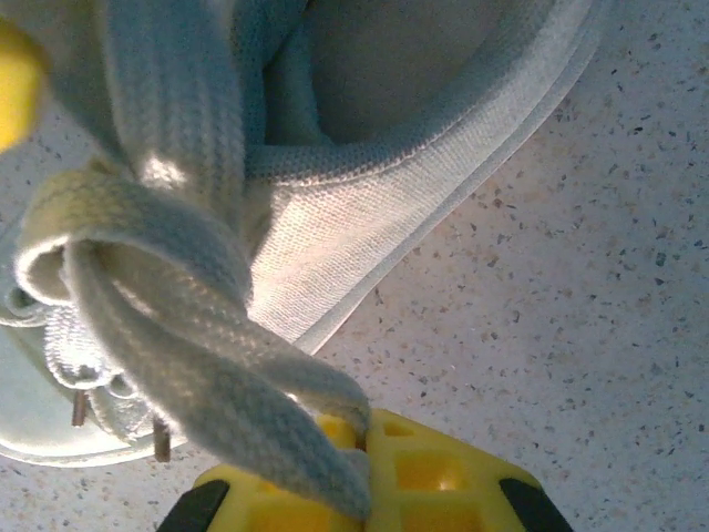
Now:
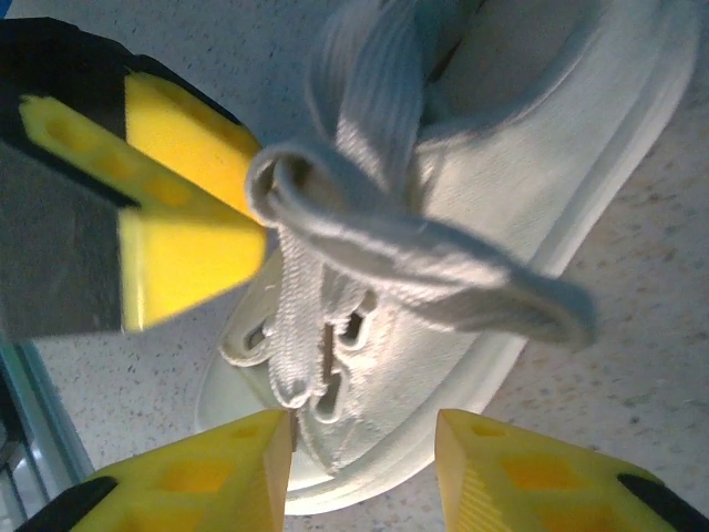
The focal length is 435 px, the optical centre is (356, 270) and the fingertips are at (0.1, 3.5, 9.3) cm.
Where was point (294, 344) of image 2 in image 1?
[81, 336]
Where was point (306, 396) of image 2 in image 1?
[97, 383]
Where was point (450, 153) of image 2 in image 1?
[297, 194]
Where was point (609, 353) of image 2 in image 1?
[421, 337]
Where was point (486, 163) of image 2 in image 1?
[341, 207]
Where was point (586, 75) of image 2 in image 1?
[477, 123]
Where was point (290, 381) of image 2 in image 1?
[76, 365]
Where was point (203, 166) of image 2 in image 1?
out of view
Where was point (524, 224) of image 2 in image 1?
[368, 247]
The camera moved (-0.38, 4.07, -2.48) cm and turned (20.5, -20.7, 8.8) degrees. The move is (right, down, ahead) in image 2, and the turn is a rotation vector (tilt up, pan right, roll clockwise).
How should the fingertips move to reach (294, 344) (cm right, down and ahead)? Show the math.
Match in image 1: (81, 336)
Lens distortion: small
Without the rotation = (81, 336) rotated by (-20.5, 20.7, -8.8) degrees = (270, 521)
Shift in y = 521 - 344 = 177 px
Pixels from centre = 521 - 270 = 251 px
Depth = (focal length × move down - pixels from centre × move ahead) / shift = (435 × 4.07 - 251 × (-2.48)) / 177 = (1770.45 - (-622.48)) / 177 = 2392.93 / 177 = 13.5 cm
Right of the camera = (x - centre x) × depth / focal length = (294 - 356) × 13.5 / 435 = -1.9 cm
Down from the camera = (y - centre y) × depth / focal length = (344 - 270) × 13.5 / 435 = 2.3 cm
From the fingertips = (right, down, depth) - fingertips = (-1.9, 2.3, 13.5) - (0.1, 3.5, 9.3) = (-2.0, -1.2, 4.2) cm
Between the fingers? no
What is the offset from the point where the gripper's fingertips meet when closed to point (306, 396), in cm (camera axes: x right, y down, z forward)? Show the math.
Match in image 1: (97, 383)
Lens distortion: small
Without the rotation = (97, 383) rotated by (-20.5, 20.7, -8.8) degrees = (285, 576)
Shift in y = 576 - 396 = 180 px
Pixels from centre = 576 - 270 = 306 px
Depth = (focal length × move down - pixels from centre × move ahead) / shift = (435 × 4.07 - 306 × (-2.48)) / 180 = (1770.45 - (-758.88)) / 180 = 2529.33 / 180 = 14.1 cm
Right of the camera = (x - centre x) × depth / focal length = (306 - 356) × 14.1 / 435 = -1.6 cm
Down from the camera = (y - centre y) × depth / focal length = (396 - 270) × 14.1 / 435 = 4.1 cm
From the fingertips = (right, down, depth) - fingertips = (-1.6, 4.1, 14.1) - (0.1, 3.5, 9.3) = (-1.7, 0.6, 4.8) cm
Between the fingers? no
